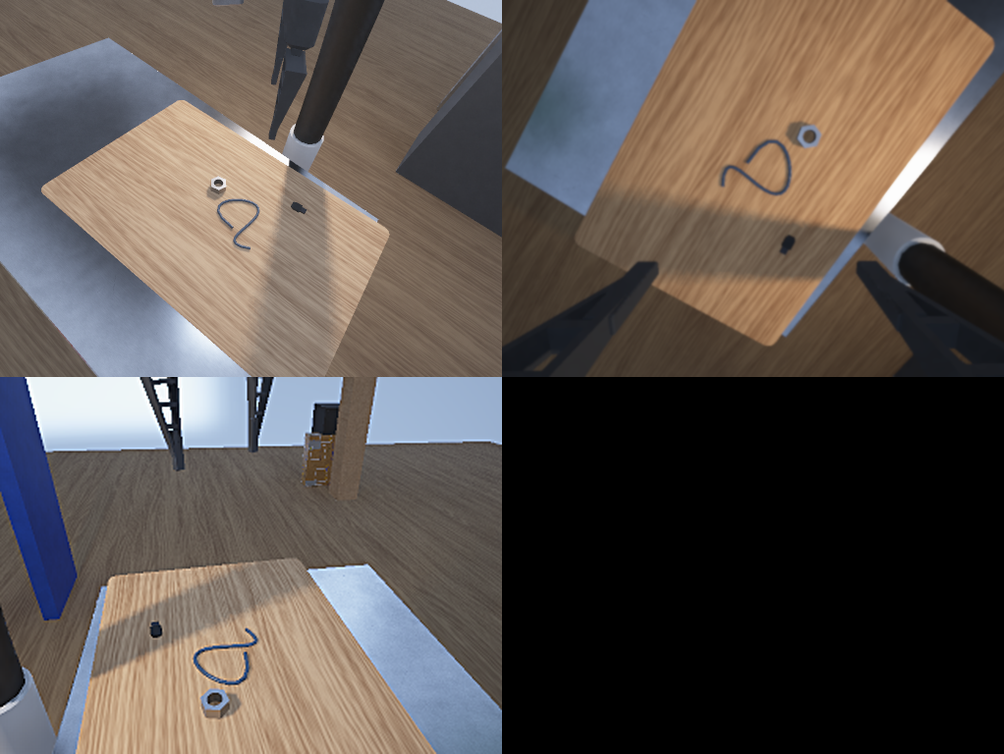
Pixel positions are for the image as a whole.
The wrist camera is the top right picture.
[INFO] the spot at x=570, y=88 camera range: 397 mm.
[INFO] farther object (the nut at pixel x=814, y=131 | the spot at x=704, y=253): The spot at x=704, y=253.
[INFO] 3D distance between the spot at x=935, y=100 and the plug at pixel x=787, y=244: 323 mm.
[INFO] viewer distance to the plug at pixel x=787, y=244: 422 mm.
